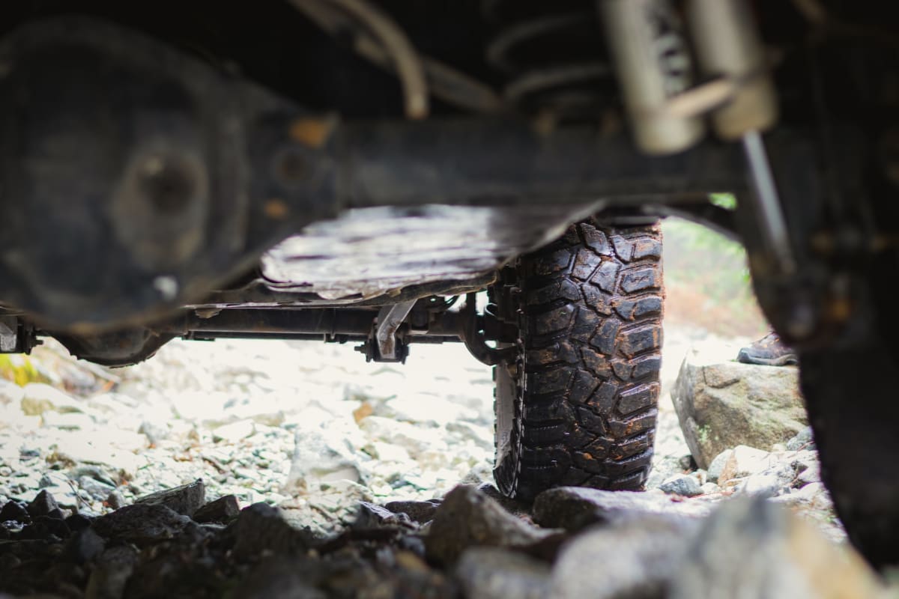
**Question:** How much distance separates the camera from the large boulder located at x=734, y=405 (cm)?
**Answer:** about 301.5 centimeters

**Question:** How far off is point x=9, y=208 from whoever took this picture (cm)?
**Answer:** about 124.1 centimeters

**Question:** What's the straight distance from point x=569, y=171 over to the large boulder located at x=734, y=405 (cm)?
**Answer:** about 187.8 centimeters

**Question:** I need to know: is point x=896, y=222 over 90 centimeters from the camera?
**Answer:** yep

